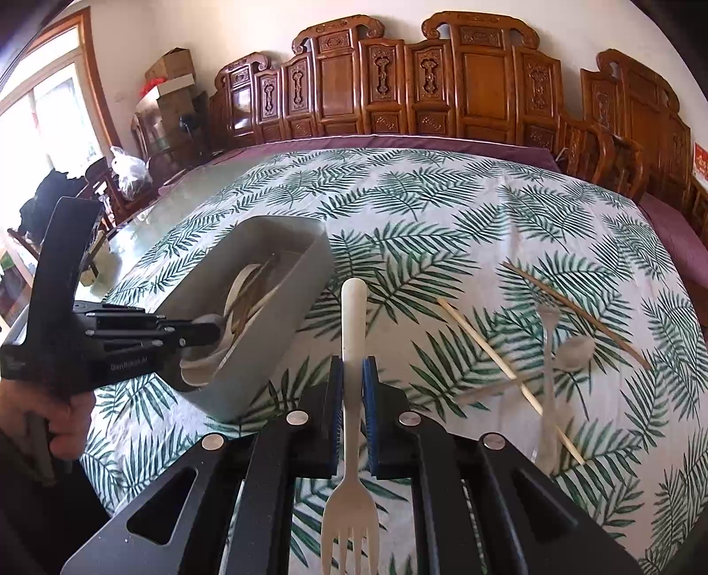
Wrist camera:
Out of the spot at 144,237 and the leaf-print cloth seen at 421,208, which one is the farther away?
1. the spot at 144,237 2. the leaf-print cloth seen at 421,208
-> 1
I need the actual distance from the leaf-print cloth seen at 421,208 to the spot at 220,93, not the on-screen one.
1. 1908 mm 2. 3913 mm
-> 1
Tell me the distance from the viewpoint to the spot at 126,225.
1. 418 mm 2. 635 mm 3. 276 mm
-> 2
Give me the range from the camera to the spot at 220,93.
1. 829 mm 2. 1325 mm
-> 2
